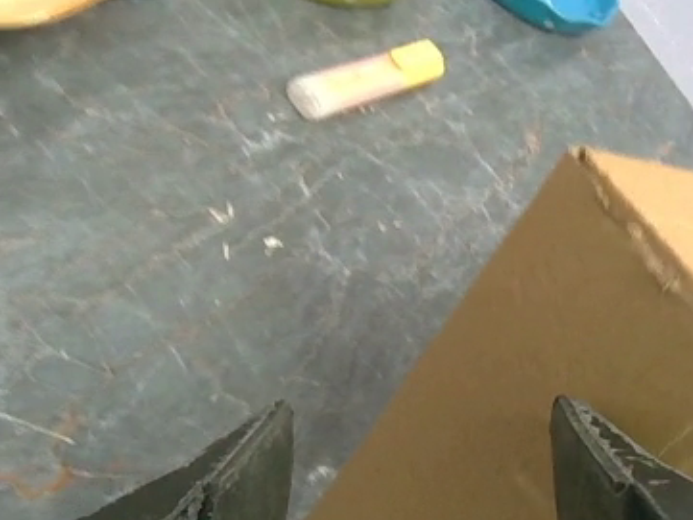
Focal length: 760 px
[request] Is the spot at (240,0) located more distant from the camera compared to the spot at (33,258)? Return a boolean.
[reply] True
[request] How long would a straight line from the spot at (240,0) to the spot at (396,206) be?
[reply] Looks like 13.5 cm.
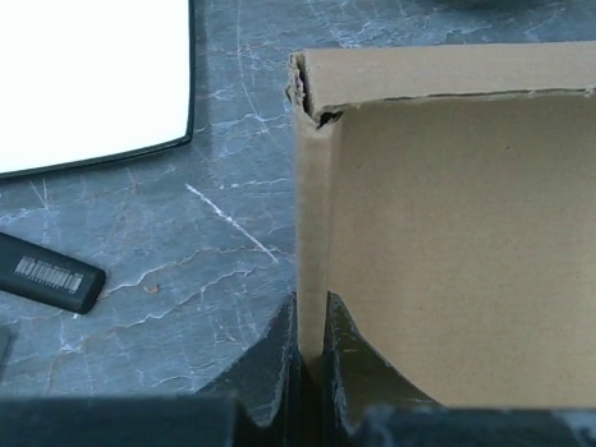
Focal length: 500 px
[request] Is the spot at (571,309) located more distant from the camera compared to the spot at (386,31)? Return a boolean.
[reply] False
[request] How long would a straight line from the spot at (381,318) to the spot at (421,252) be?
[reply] Looks like 2.6 cm.
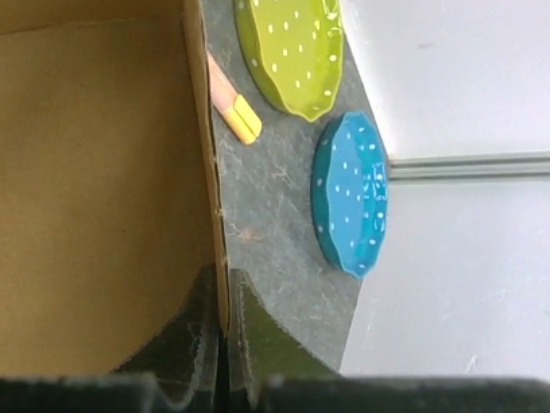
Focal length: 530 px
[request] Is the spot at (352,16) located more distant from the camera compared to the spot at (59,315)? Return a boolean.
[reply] True
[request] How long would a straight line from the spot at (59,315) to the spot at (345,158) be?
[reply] Looks like 50.7 cm.
